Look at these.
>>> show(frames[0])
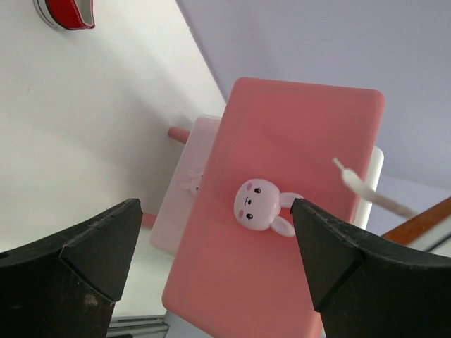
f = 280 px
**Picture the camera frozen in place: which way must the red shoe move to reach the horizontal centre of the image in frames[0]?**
right

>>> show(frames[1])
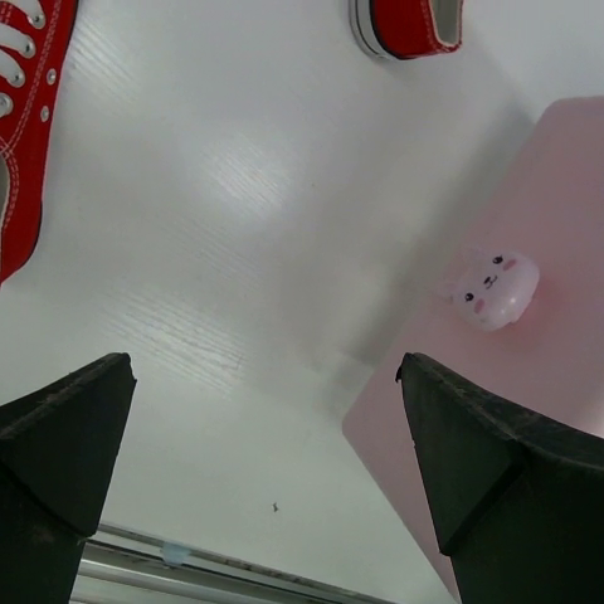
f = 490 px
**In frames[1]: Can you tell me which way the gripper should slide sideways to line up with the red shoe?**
right

